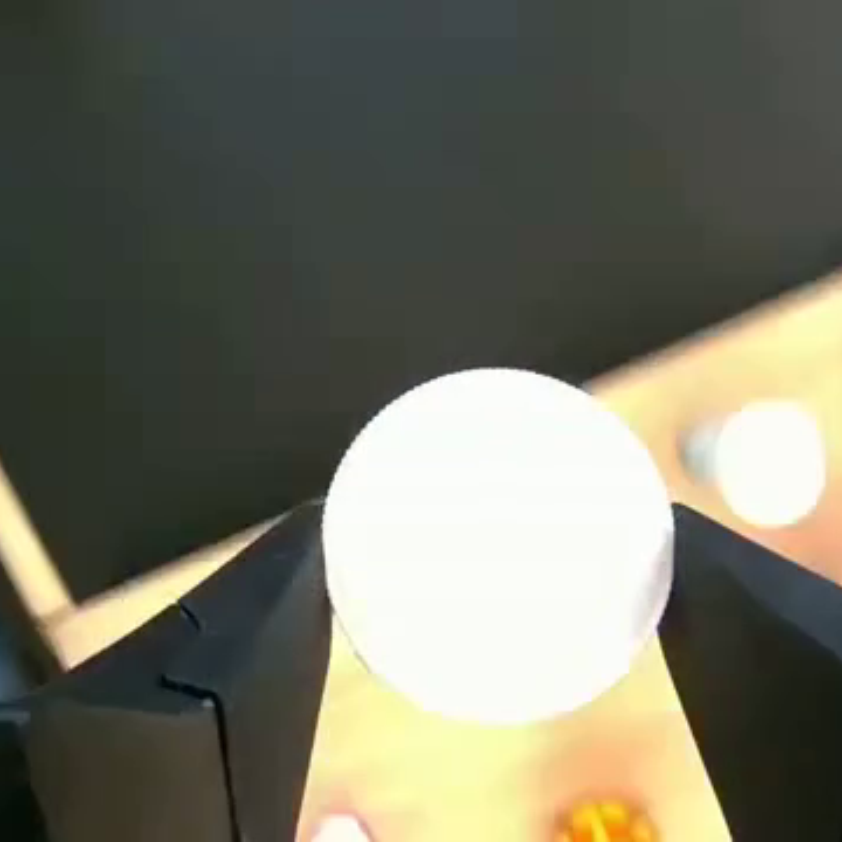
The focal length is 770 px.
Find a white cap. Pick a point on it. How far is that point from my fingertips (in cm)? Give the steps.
Where the fingertips would meet: pixel (514, 550), depth ≈ 10.9 cm
White cap: pixel (497, 515), depth ≈ 9.8 cm
Ahead = object depth - fingertip depth = 9.8 - 10.9 = -1.1 cm
Right of the fingertips ≈ -0.3 cm
Down from the fingertips ≈ -0.6 cm
Total distance = sqrt(ahead^2 + right^2 + down^2) = sqrt((-1.1)^2 + (-0.3)^2 + (-0.6)^2) = 1.3 cm
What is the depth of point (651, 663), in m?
0.26
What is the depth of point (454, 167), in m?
0.31
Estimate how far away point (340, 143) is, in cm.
31.2
